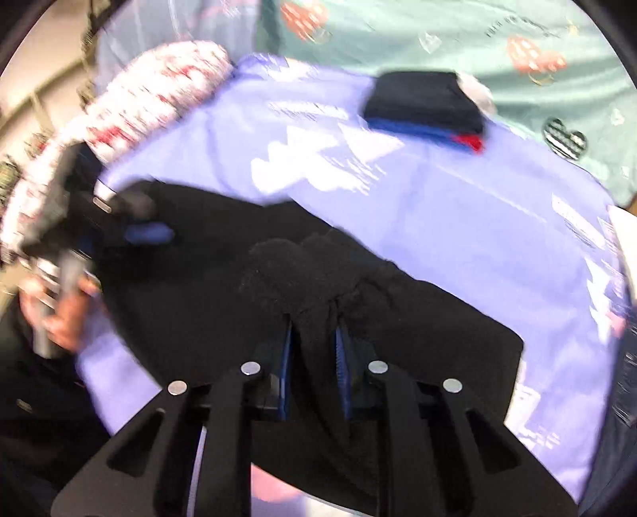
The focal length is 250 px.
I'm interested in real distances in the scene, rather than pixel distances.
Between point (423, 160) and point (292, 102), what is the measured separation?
304 mm

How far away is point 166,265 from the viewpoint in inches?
8.86

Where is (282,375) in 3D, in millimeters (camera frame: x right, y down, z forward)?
(-11, 39, 76)

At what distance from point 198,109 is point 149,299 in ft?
1.88

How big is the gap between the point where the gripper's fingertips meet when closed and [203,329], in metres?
0.11

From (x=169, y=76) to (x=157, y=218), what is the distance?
0.54 meters

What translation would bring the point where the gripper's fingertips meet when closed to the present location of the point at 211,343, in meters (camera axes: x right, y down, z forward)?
(-0.085, 0.031, 0.047)

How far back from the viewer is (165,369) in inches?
5.94

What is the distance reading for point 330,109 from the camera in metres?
0.42

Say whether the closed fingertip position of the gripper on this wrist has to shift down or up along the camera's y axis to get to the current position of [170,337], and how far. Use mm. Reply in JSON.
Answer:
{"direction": "down", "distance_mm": 29}

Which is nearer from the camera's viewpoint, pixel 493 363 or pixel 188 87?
pixel 493 363

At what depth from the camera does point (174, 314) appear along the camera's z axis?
0.19m

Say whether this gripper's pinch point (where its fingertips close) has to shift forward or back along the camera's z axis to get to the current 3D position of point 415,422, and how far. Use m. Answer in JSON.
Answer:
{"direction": "back", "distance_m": 0.079}

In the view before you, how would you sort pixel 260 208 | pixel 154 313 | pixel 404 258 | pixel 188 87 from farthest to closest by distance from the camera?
pixel 188 87
pixel 260 208
pixel 404 258
pixel 154 313

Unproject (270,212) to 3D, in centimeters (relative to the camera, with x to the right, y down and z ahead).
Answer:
(-5.4, -5.6, 28.3)

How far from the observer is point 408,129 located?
14.02 inches

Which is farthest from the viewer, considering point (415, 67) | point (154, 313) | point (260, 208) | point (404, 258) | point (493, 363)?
point (415, 67)

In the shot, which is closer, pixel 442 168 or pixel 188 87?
pixel 442 168

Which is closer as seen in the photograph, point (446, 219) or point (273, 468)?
point (273, 468)

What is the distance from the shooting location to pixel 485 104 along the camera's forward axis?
0.27m

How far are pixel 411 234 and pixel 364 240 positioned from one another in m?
0.06

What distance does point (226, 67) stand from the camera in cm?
53.7

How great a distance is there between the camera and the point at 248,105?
0.47 meters

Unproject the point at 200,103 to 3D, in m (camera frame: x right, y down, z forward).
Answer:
(-0.337, -0.459, 0.553)

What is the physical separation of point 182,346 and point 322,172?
0.28 meters

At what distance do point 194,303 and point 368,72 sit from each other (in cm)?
65.7

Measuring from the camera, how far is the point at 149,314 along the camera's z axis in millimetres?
186
